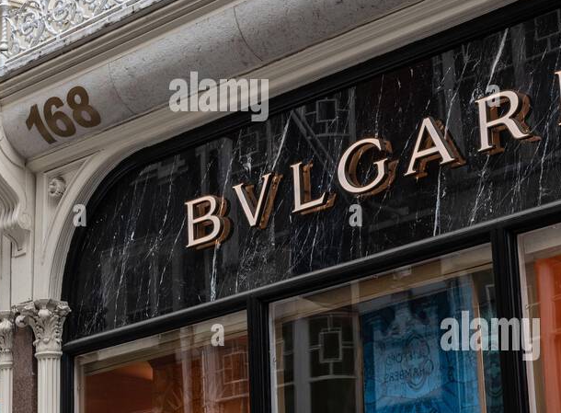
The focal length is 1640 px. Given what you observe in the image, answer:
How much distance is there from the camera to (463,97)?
10296 mm

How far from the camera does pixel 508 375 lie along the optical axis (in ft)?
31.8

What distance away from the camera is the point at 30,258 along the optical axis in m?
12.8

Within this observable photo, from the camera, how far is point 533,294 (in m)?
9.79

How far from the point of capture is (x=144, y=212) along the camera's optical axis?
1229 cm

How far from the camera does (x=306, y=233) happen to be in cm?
1105

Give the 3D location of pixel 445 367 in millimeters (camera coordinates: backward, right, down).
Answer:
(-10117, 1006, 981)

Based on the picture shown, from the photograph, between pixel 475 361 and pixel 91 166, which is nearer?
pixel 475 361

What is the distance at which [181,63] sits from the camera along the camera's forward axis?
11668 mm

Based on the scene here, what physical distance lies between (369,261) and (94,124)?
2.93 meters

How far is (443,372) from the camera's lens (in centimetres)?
1013

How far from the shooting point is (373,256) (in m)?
10.5

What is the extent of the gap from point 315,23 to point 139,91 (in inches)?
67.1

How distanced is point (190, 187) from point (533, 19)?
3.08 metres

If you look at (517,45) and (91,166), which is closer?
(517,45)

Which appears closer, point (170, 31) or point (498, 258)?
point (498, 258)

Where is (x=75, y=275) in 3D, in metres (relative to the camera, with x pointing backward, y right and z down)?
(-12.70, -1.59, 0.53)

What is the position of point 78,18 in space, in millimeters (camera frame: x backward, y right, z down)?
(-12341, -1528, -1419)

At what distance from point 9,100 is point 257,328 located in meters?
3.04

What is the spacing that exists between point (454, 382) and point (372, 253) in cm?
104

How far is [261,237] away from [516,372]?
236cm
